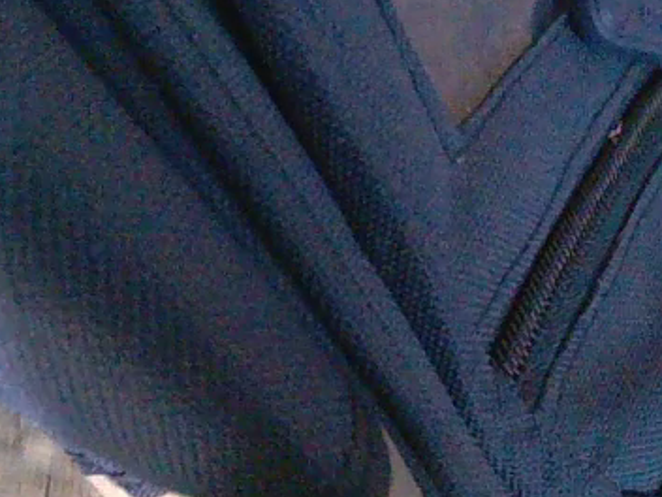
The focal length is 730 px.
For the spot at pixel column 134, row 209 versus the spot at pixel column 74, row 482, closer to the camera is the spot at pixel column 134, row 209.
The spot at pixel column 403, row 416 lies at roughly 10 centimetres from the camera.
The difference in camera distance, the spot at pixel column 617, row 371 minus the spot at pixel column 55, row 102, is 9 centimetres.
The depth of the spot at pixel column 0, row 164 is 5 centimetres.
In this image, the depth of the spot at pixel column 484, row 119 is roughly 16 centimetres.
The segment joining the spot at pixel column 74, row 482 and the spot at pixel column 134, row 209 has a length of 7 centimetres.
